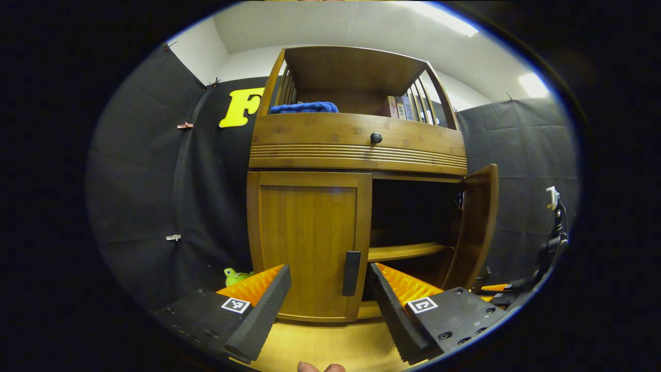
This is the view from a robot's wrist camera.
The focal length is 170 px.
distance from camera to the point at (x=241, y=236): 76.0 cm.
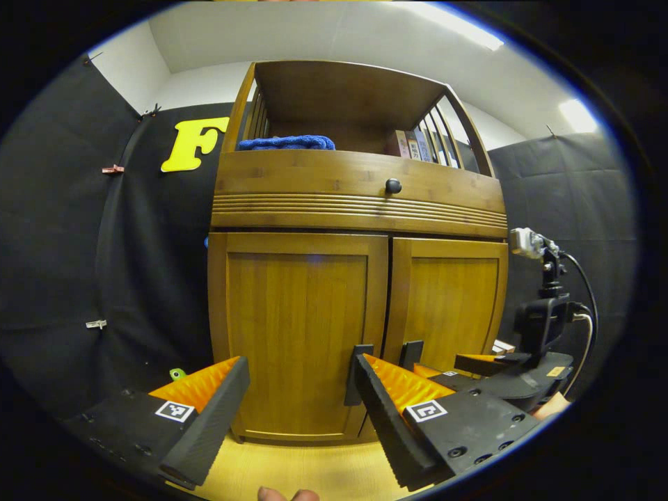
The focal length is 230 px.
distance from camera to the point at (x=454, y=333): 33.8 cm.
